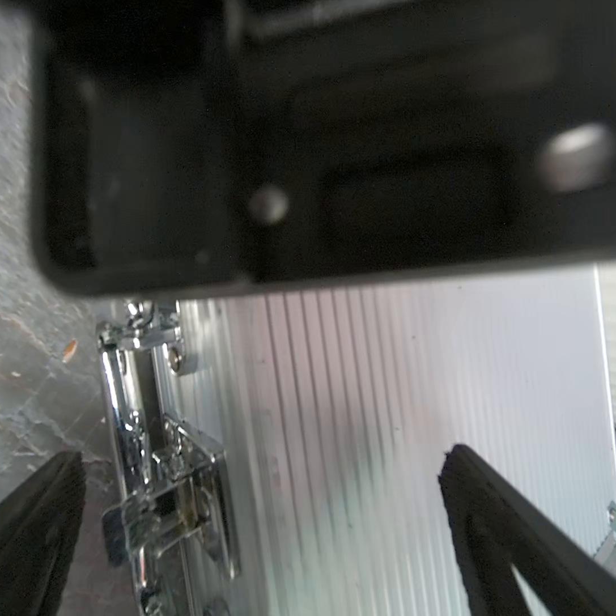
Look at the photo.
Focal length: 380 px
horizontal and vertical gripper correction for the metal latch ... Left 2.3 centimetres; up 0.2 centimetres
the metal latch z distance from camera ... 9.9 centimetres
